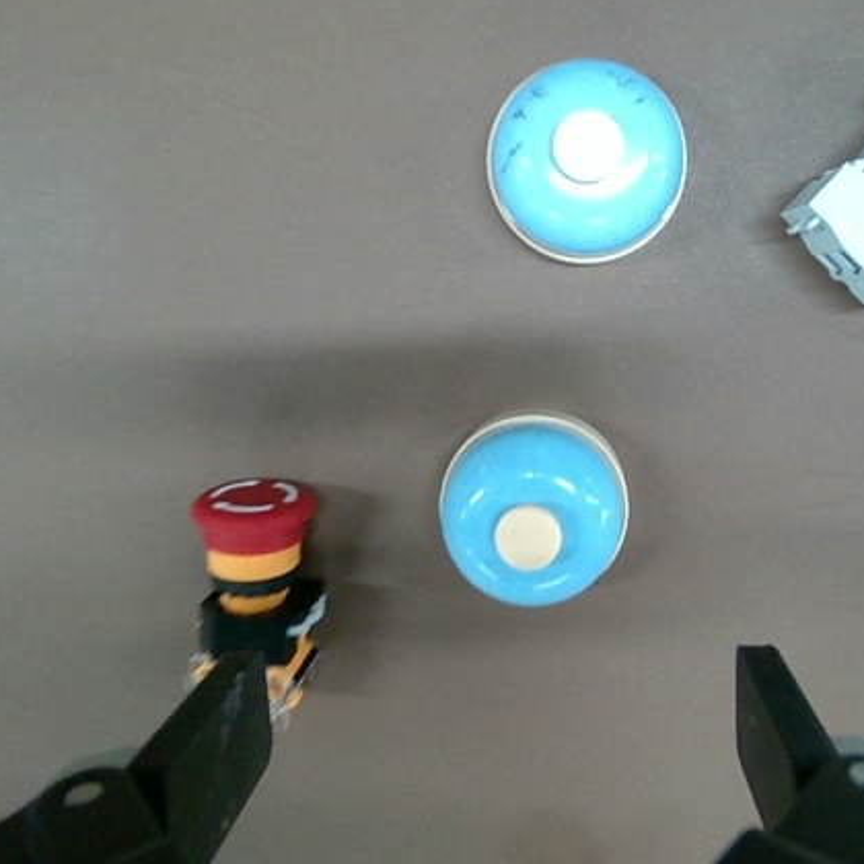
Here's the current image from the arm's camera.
How far is the red push-button seen at column 256, row 577 from my fingertips?
1. 6 cm
2. 12 cm
2
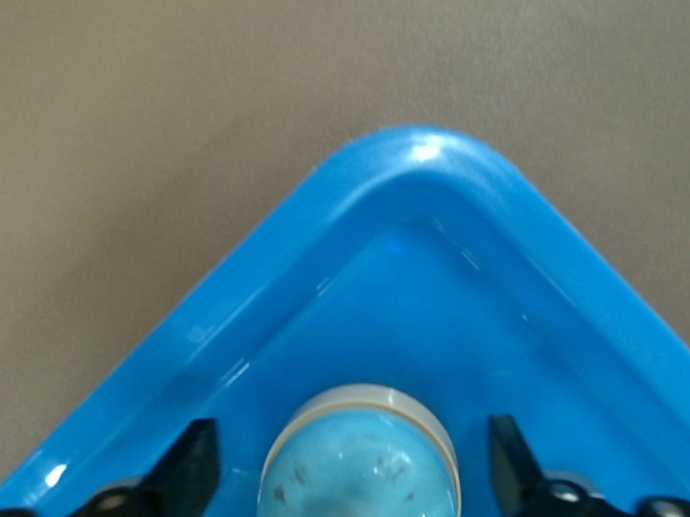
How far is the blue bell from my fingertips? No need to be exact.
3 cm.
